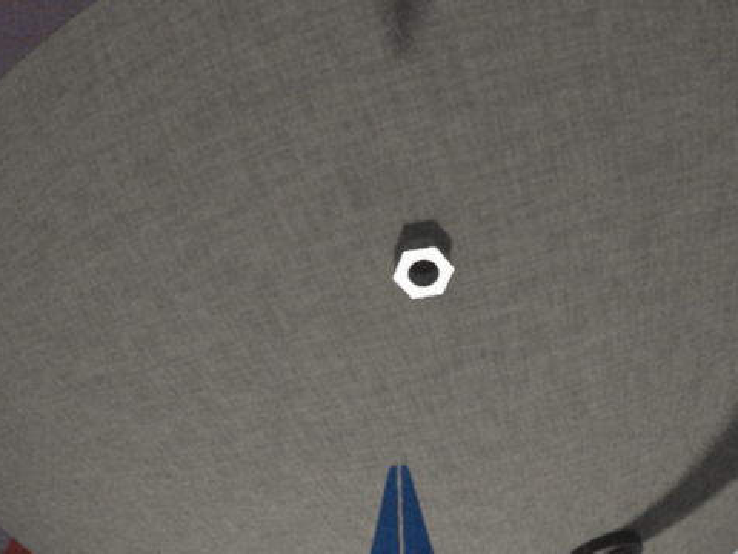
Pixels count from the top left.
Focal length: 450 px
Does the robot need to move its hand up or down, as its camera sees things, to point at pixel column 663, row 183? up
Please report the left/right offset of the nut from the gripper. Measure in cm. right: 1.6 cm
Test item: indicate whether pixel column 126, row 336 is located left or right of the gripper. left
How close are the fingertips to pixel column 89, row 276, distance-wise? Measure in cm. 23.0 cm
Determine if the end effector, advanced 7.8 cm along its pointing direction, would still be short of the nut. (Y/N) Y
How far ahead, along the approach direction, is pixel column 126, row 336 from the gripper fingers? Measure in cm. 13.3 cm
How far in front of the end effector tip, along its axis, is pixel column 663, row 183? Measure in cm. 12.6 cm
Relative to my fingertips, how far to the side is pixel column 663, row 183? Measure in cm. right: 14.6 cm
